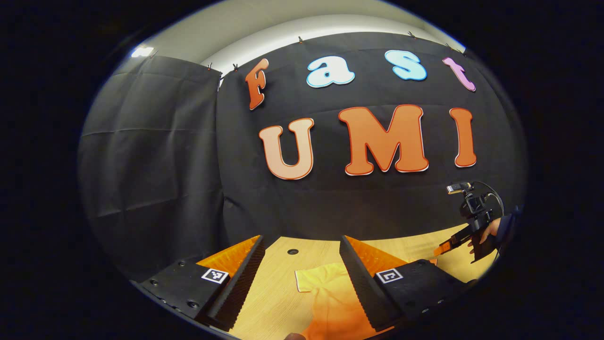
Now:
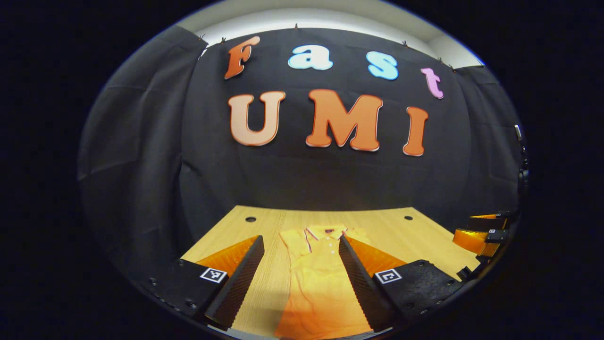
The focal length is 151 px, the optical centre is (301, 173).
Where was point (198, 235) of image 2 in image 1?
hidden
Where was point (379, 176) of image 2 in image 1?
[431, 200]
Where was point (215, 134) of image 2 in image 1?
[255, 169]
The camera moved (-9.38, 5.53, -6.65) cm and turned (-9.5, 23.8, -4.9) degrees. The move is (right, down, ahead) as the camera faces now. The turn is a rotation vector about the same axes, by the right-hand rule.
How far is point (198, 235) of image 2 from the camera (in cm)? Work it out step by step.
In image 1: hidden, so can't triangulate
Estimated depth ≈ 77.2 cm
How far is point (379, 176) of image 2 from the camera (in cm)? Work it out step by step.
In image 1: (431, 200)
Lens distortion: too large to triangulate
Estimated depth ≈ 70.1 cm
